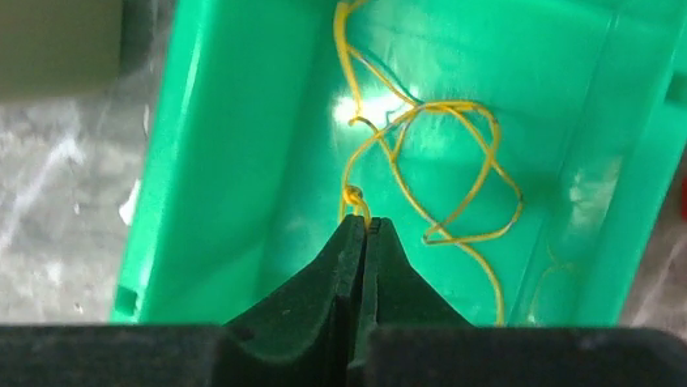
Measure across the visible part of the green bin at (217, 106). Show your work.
Physical size ≈ 11.8 cm
Edges: (166, 64), (674, 170)
Size in pixels = √((674 − 166)² + (170 − 64)²) = 519 px
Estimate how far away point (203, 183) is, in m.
0.154
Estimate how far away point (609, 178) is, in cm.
13.5
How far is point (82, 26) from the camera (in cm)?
19.2
